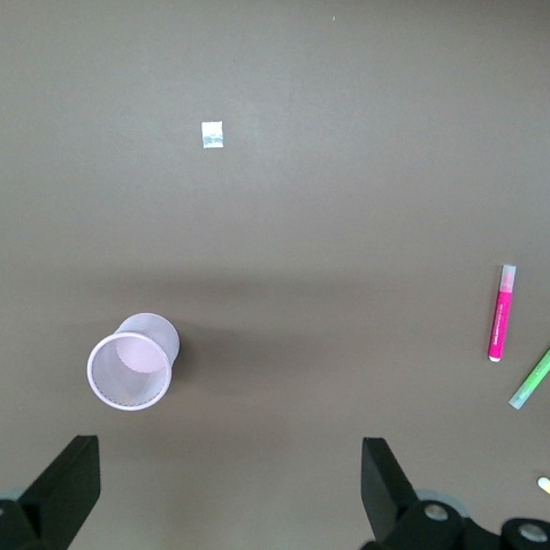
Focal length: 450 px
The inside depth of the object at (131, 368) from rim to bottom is 89 mm.
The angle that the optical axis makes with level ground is 78 degrees.
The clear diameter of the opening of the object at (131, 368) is 84 mm.
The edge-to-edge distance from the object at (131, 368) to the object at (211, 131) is 213 mm.
